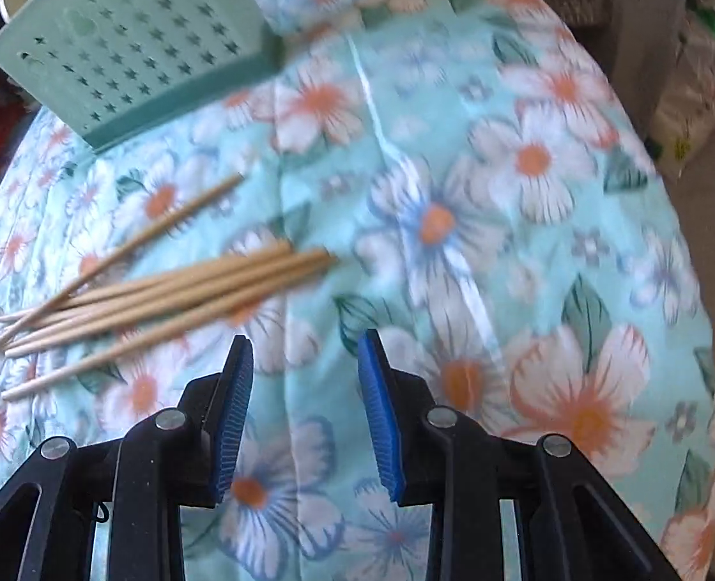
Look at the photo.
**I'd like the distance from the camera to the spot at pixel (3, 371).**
In camera coordinates, the spot at pixel (3, 371) has a depth of 18.5 centimetres.

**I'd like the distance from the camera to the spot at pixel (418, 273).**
In camera coordinates, the spot at pixel (418, 273) has a depth of 15.0 centimetres.

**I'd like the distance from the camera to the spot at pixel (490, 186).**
In camera coordinates, the spot at pixel (490, 186) has a depth of 15.8 centimetres.

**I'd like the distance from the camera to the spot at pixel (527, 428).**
In camera coordinates, the spot at pixel (527, 428) has a depth of 12.5 centimetres.

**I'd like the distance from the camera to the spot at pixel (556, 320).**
In camera coordinates, the spot at pixel (556, 320) has a depth of 13.5 centimetres.

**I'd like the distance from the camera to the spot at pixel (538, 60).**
In camera coordinates, the spot at pixel (538, 60) has a depth of 17.9 centimetres.

